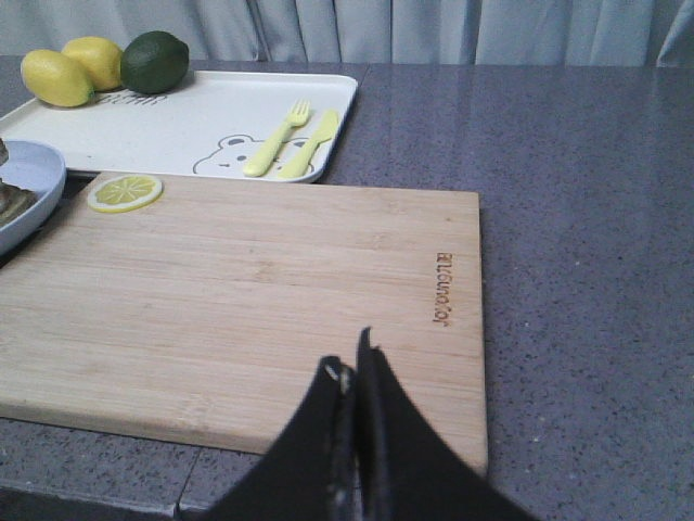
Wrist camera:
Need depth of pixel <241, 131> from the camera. 22.4 in
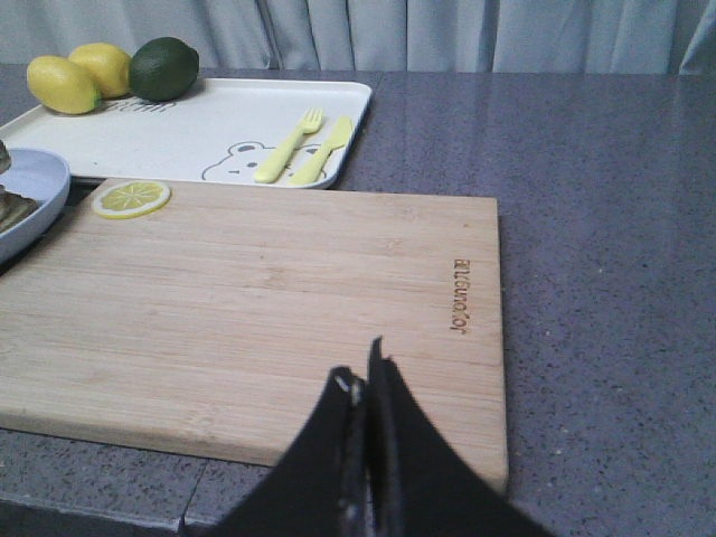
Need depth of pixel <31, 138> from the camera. 23.3 in
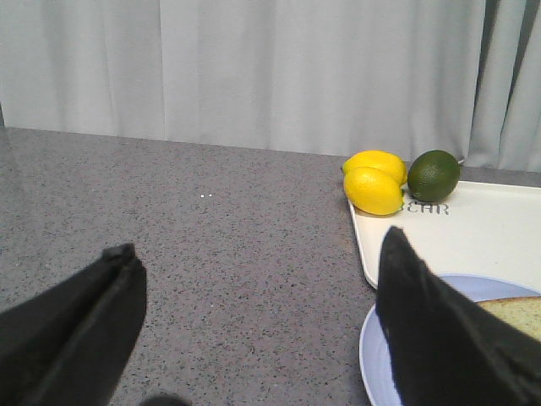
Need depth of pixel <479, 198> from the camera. 24.5 in
